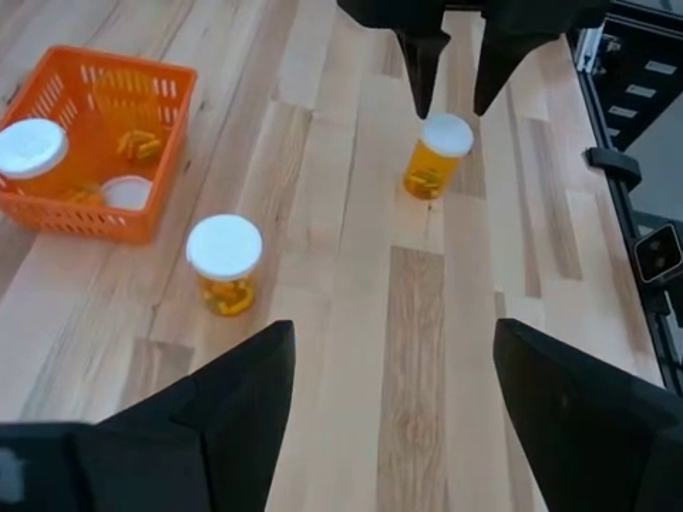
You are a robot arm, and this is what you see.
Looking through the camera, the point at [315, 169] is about 41.9 cm away.
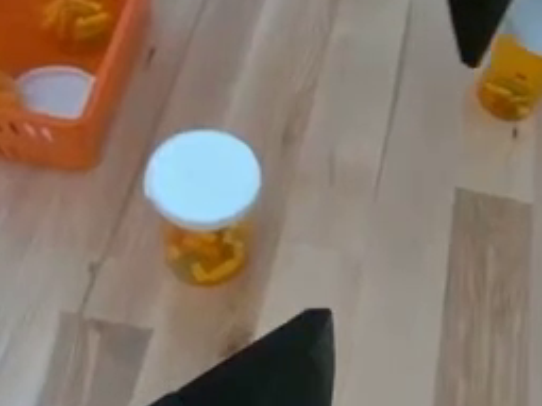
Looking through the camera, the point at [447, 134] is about 39.4 cm away.
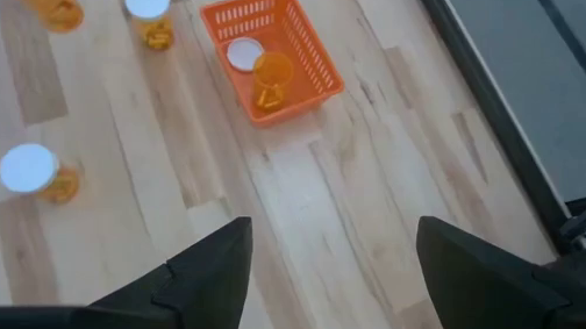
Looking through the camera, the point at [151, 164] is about 41.7 cm away.
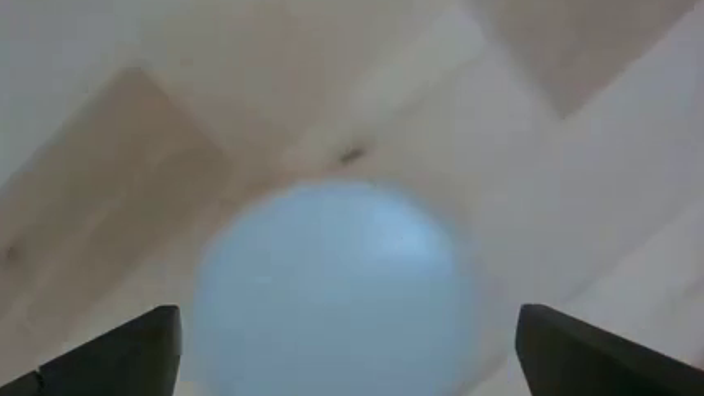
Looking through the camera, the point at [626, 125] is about 15.8 cm away.
